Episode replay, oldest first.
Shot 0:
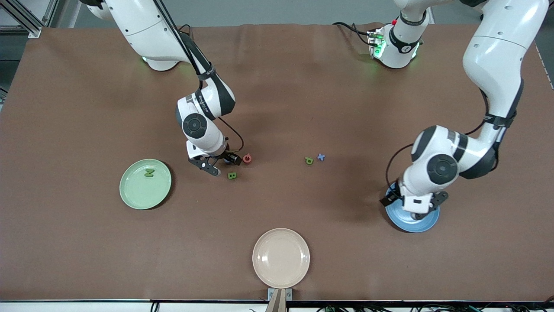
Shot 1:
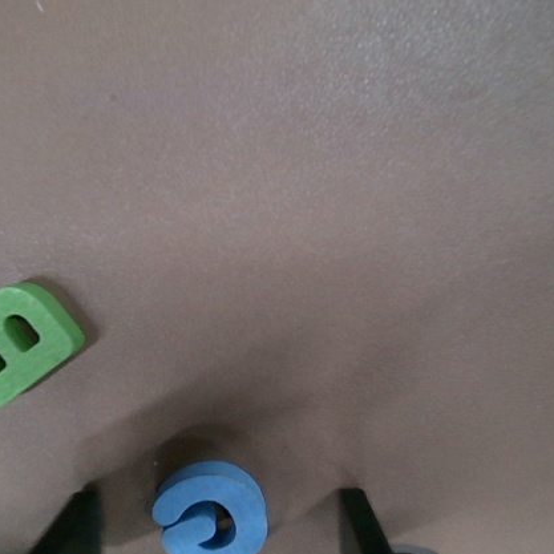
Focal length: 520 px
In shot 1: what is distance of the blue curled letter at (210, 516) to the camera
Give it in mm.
148
